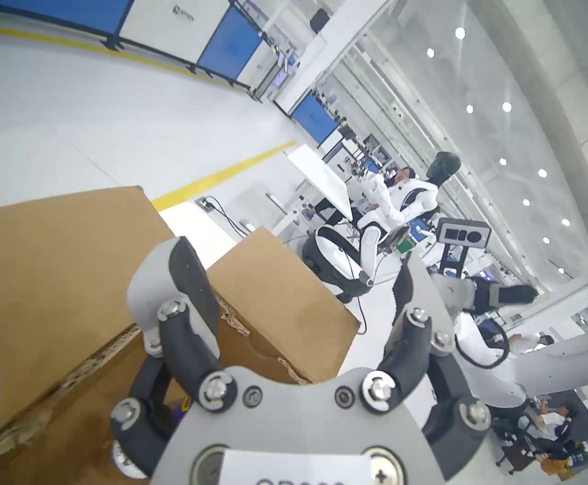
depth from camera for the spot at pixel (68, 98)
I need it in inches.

48.1 in

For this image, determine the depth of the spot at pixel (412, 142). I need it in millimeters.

8044 mm

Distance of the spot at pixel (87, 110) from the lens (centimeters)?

128.5 cm

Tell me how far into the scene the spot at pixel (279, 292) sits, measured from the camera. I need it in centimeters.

29.9 cm

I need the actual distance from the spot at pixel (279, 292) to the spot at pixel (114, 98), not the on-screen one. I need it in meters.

2.170 m

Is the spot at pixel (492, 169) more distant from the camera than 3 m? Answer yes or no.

yes

